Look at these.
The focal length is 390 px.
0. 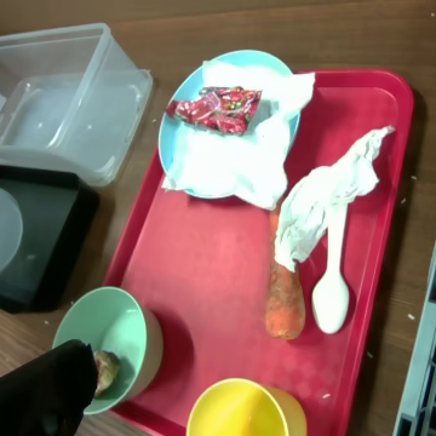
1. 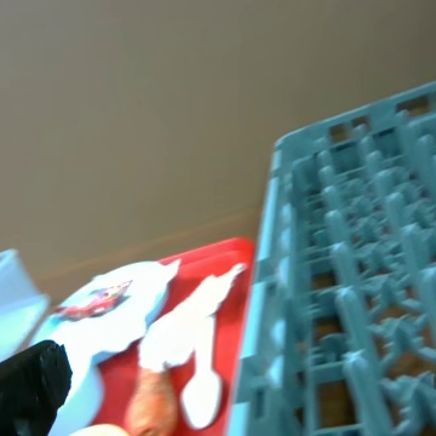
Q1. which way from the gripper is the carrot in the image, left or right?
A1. left

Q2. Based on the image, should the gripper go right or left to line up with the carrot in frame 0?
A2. right

